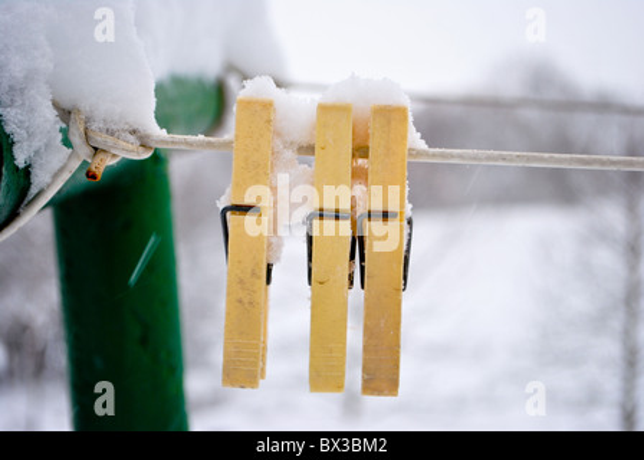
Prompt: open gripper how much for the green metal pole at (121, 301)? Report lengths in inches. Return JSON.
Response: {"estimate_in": 1.7}

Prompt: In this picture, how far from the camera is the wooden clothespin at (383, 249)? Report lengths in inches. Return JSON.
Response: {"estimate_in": 7.6}

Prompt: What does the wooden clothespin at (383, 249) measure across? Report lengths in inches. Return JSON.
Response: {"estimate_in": 0.4}

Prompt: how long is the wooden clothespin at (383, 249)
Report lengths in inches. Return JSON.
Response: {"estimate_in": 2.8}

